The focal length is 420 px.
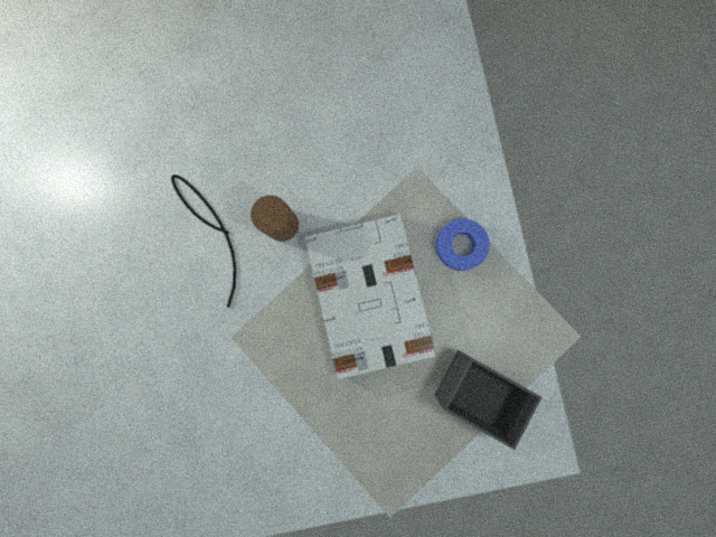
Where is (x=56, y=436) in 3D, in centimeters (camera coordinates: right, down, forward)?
(-41.3, 23.1, 56.9)

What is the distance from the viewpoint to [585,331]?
1334 mm

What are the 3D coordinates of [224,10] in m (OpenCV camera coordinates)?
(-0.196, -0.377, 0.607)

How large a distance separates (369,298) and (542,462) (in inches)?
12.45

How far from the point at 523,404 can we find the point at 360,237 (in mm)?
291

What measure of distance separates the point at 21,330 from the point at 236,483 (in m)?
0.369

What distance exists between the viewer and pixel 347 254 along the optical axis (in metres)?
0.550

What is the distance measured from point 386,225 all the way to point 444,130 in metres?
0.165

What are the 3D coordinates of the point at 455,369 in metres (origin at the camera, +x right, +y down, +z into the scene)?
(0.124, 0.128, 0.524)

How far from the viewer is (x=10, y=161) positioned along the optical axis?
599 millimetres

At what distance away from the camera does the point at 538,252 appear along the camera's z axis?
1.356 metres

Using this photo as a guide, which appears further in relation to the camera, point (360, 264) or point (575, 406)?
point (575, 406)

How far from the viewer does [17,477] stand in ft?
1.858

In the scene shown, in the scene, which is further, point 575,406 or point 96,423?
point 575,406

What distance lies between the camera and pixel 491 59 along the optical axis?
1.407 meters

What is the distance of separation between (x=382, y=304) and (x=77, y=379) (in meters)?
0.433

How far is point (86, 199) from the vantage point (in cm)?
59.2

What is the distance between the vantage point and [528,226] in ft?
4.472

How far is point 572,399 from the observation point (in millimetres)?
1320

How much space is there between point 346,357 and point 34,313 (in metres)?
0.444
